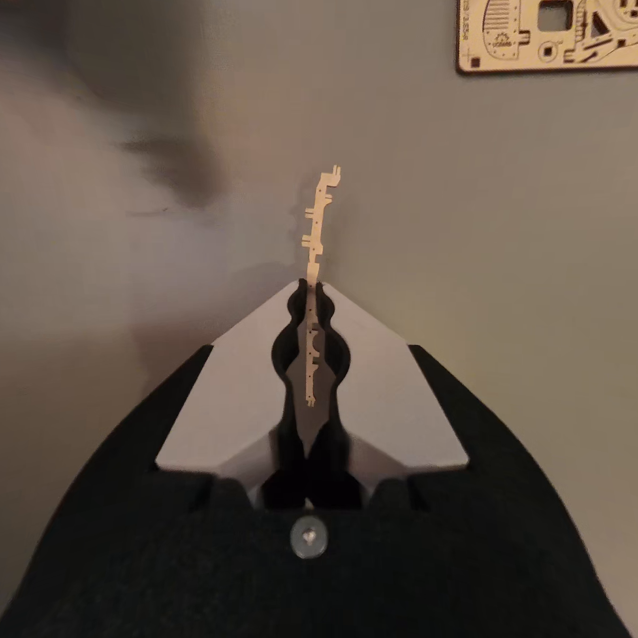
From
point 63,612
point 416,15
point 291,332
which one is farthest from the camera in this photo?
point 416,15

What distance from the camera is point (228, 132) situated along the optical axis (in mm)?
159

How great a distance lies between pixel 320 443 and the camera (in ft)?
0.591

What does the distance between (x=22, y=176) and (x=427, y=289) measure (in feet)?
0.710

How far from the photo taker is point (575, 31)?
0.507 feet

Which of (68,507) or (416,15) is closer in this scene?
(68,507)

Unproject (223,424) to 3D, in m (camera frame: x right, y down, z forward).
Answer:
(-0.022, 0.024, 0.072)

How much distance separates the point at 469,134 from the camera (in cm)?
16.3

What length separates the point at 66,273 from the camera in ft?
0.542

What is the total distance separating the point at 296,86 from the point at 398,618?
7.67 inches

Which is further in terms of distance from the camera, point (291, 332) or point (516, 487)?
point (291, 332)

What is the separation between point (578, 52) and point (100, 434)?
0.316 m

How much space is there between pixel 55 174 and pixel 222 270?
95 millimetres

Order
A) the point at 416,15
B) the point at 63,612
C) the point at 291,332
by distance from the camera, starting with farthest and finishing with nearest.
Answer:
the point at 416,15
the point at 291,332
the point at 63,612

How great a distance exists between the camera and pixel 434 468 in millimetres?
64

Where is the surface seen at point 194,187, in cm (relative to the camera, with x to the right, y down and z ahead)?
(-6.4, -6.8, 16.2)

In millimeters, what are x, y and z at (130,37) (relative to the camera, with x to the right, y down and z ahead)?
(-92, -137, 153)

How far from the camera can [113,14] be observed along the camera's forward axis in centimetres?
15.1

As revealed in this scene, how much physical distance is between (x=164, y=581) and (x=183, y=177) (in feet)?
0.548

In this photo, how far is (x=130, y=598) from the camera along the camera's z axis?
0.043 m

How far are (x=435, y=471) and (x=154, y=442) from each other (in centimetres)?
5.8

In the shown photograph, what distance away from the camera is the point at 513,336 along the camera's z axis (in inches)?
6.92
